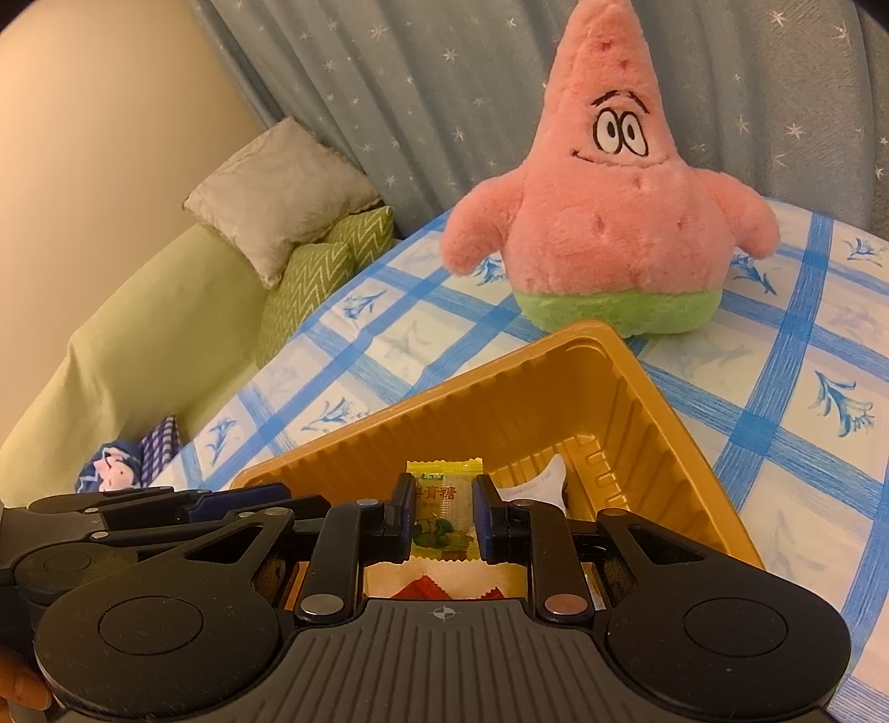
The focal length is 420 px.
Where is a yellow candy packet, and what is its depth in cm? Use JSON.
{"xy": [445, 501], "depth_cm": 13.3}
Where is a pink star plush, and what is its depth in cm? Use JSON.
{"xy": [600, 223], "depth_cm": 20.9}
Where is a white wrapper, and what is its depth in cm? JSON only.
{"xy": [542, 481], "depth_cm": 23.5}
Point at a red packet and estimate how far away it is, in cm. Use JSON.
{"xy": [428, 590], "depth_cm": 21.4}
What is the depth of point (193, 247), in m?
1.013
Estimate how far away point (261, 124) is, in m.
1.134
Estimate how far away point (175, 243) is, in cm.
102.1
